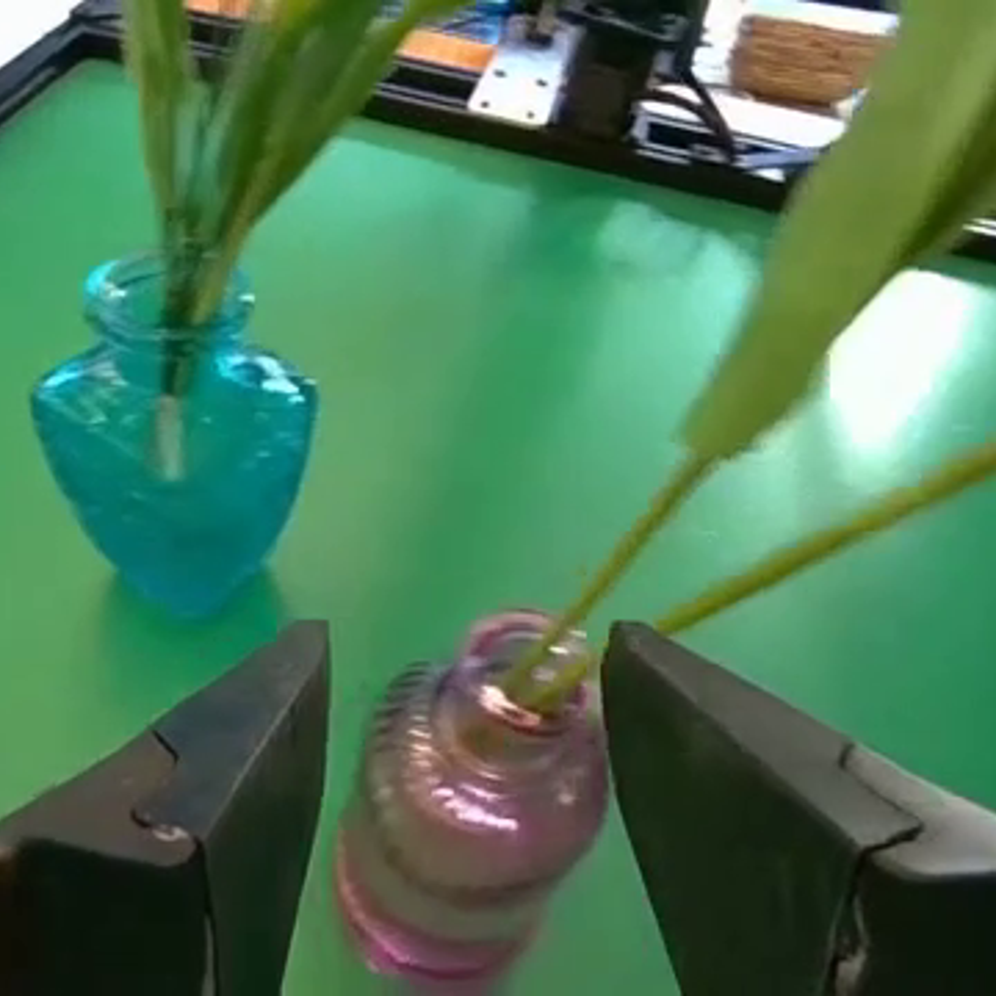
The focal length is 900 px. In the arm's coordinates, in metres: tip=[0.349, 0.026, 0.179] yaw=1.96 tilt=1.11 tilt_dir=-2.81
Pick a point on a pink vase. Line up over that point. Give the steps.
Pink vase: pixel (468, 803)
Spot straight below the gripper: below the image
Error right in the image ≈ 0.017 m
Error up in the image ≈ 0.018 m
Image right, in the arm's axes = (cos(yaw), sin(yaw)) = (cos(1.96), sin(1.96)) = (-0.379, 0.925)
Image up, in the arm's axes = (-sin(yaw), cos(yaw)) = (-0.925, -0.379)
Move = error right · image right + error up · image up = 0.017 · (-0.379, 0.925) + 0.018 · (-0.925, -0.379) = (-0.023, 0.009) m
New position = tip + move = (0.349, 0.026) + (-0.023, 0.009) = (0.326, 0.035) m
Length of the move = √((-0.023)² + 0.009²) = 0.025 m
Already lined up (within 0.02 m)? 0.025 ≥ 0.02, so no
